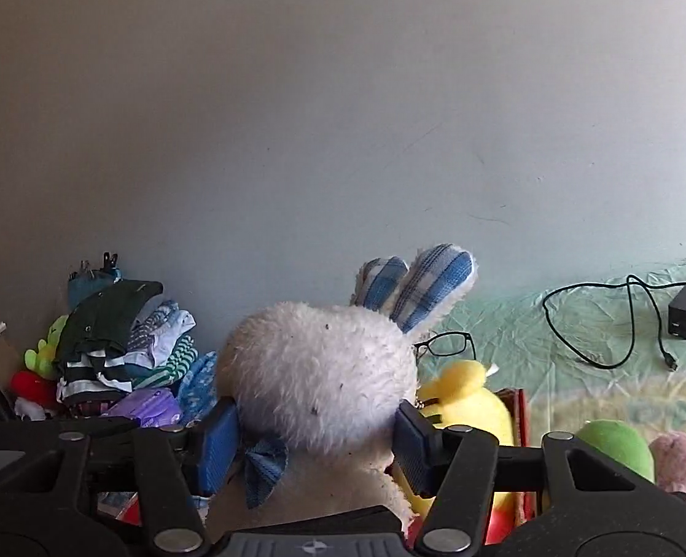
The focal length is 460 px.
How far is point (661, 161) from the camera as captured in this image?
0.522 meters

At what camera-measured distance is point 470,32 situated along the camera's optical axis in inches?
21.82

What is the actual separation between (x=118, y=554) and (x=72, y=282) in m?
1.232

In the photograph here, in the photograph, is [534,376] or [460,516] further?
[534,376]

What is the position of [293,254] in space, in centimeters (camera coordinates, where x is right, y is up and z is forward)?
(-8.9, 4.3, 82.3)

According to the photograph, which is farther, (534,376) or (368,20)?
(368,20)

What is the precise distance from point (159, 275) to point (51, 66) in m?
0.587

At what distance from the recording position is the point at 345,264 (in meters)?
0.792

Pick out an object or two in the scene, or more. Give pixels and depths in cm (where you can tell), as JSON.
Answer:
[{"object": "green plush", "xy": [616, 446]}, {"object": "white plush rabbit", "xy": [323, 381], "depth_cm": 12.5}, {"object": "yellow plush", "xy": [468, 400], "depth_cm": 23.7}]

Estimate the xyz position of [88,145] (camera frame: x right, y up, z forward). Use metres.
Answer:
(-0.575, 0.311, 0.899)

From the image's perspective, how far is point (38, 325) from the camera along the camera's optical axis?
4.371ft

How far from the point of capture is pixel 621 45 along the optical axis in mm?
478

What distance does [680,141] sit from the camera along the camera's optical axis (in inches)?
19.58

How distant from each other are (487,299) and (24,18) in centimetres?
124.7

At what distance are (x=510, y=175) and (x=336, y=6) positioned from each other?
0.359m

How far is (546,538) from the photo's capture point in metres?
0.052

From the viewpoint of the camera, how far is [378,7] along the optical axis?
58.1cm

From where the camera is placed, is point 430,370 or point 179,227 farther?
point 179,227
